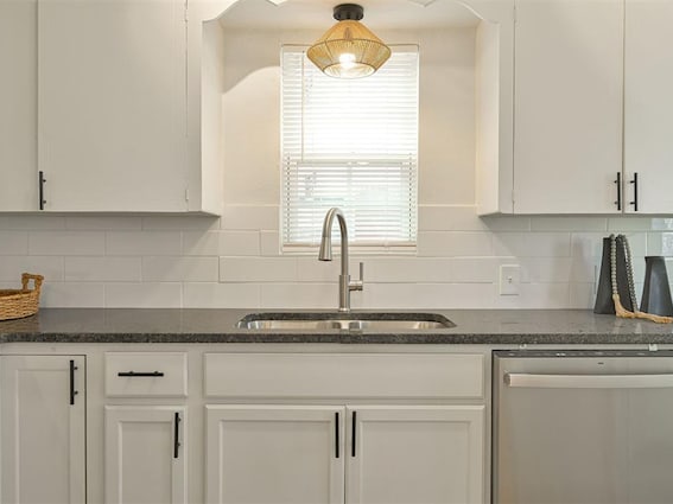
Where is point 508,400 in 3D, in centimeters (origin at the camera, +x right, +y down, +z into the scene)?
(53, 45, 157)

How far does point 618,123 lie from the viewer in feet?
6.17

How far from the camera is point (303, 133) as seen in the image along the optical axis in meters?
2.23

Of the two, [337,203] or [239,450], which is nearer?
[239,450]

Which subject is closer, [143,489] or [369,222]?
[143,489]

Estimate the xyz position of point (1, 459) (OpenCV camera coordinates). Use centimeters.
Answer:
(-104, 65, 162)

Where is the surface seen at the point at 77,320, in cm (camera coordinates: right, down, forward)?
(-93, 25, 186)

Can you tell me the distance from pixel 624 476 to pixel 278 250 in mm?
1471

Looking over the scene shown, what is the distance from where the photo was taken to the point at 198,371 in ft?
5.32

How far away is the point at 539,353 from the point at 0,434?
1.69 metres

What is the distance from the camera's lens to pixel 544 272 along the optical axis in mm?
2202

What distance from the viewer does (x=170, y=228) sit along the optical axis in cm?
220

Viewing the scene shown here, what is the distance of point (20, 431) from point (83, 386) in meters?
0.24

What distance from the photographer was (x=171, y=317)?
1948mm

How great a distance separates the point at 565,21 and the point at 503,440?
58.4 inches

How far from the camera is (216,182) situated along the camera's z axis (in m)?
2.13

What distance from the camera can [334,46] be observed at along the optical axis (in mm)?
1894

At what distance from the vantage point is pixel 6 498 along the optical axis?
163cm

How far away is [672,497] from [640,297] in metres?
0.85

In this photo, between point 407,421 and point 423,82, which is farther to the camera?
point 423,82

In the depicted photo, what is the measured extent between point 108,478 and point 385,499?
2.84 feet
